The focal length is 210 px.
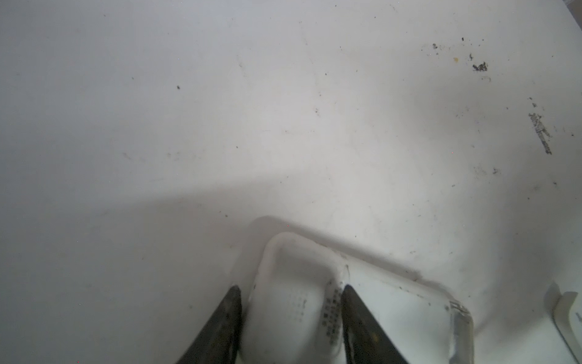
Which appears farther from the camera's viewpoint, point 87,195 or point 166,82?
point 166,82

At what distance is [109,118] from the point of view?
0.101m

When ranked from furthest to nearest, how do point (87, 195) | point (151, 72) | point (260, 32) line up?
point (260, 32), point (151, 72), point (87, 195)

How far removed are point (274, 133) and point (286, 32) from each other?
0.078 m

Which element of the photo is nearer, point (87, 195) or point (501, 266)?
point (87, 195)

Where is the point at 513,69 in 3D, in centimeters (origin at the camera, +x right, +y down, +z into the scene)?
(25.8, -12.2, 23.7)

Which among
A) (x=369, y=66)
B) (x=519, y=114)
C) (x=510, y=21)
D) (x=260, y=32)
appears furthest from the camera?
(x=510, y=21)

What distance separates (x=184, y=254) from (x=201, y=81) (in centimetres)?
9.0

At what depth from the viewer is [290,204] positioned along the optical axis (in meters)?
0.116

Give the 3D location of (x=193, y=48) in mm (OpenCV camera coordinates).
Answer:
(-59, -75, 123)

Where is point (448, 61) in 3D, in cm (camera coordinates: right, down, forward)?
(15.5, -11.1, 20.1)

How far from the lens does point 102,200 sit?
3.63 inches

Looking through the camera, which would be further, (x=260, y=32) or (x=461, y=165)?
(x=461, y=165)

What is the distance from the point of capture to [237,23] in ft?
0.449

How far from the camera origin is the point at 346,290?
9.0cm

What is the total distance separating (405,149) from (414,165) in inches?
0.52

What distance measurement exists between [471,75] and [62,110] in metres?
0.319

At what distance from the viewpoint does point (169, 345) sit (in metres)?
0.088

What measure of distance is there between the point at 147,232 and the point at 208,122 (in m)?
0.060

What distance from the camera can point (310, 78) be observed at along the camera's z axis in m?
0.143

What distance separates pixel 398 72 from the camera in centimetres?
17.4

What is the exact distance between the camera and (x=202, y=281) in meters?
0.097

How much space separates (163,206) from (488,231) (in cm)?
21.9
